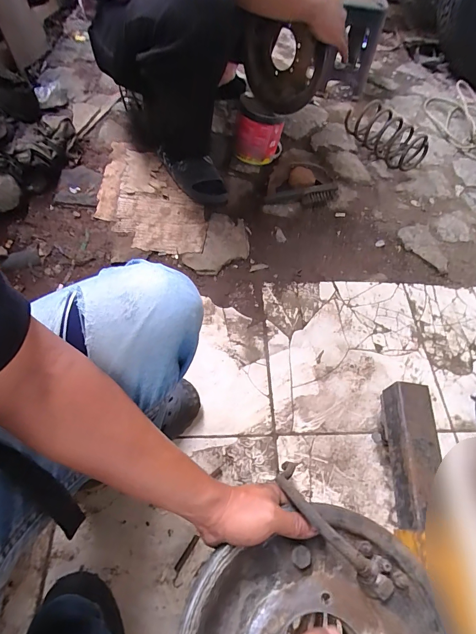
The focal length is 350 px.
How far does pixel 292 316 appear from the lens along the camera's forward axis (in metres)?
0.89

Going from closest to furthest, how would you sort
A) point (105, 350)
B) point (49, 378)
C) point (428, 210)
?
point (49, 378) < point (105, 350) < point (428, 210)

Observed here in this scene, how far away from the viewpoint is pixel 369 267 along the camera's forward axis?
0.99 meters

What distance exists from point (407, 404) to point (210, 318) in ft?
1.51

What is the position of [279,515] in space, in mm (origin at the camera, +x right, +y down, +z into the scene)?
(41, 196, 343)

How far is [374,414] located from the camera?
770 mm

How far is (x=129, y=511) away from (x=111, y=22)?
3.271ft

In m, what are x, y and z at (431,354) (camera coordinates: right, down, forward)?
(0.482, 0.094, 0.868)

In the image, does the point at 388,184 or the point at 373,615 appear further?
the point at 388,184

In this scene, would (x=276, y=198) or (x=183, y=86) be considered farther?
(x=276, y=198)

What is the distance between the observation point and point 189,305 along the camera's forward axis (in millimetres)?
361

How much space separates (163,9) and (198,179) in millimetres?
385

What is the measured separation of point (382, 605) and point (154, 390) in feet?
1.02

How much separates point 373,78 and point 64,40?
1.18 m

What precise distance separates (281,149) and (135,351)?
3.497 feet

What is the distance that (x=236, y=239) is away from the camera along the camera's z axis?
978mm

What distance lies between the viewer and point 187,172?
99.0 cm

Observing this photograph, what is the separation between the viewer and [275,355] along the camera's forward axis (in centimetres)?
82.0

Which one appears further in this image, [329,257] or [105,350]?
[329,257]

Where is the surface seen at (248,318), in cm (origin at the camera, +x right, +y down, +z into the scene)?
(2.7, 0.3, 86.3)

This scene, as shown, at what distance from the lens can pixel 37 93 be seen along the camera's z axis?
1035 millimetres

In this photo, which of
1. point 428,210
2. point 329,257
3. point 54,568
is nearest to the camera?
point 54,568

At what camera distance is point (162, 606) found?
1.861ft
